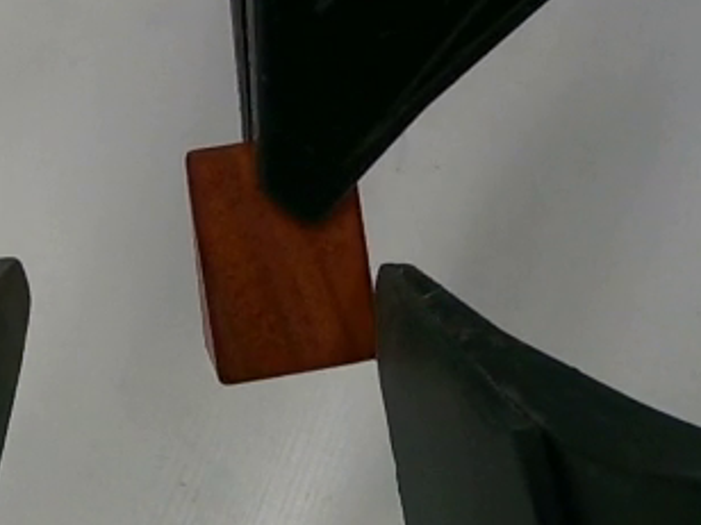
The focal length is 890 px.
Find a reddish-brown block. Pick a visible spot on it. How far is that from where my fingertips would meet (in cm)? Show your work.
Where the fingertips would meet: at (199, 281), depth ≈ 14.9 cm
Reddish-brown block: at (283, 280), depth ≈ 15.5 cm
Forward = object depth − fingertip depth = 15.5 − 14.9 = 0.6 cm
Right of the fingertips ≈ 1.4 cm
Down from the fingertips ≈ 0.1 cm
Straight-line distance = √(forward² + right² + down²) = √(0.6² + 1.4² + 0.1²) = 1.5 cm
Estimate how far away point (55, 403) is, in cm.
42.0
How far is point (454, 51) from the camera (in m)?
0.140
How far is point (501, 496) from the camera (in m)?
0.083
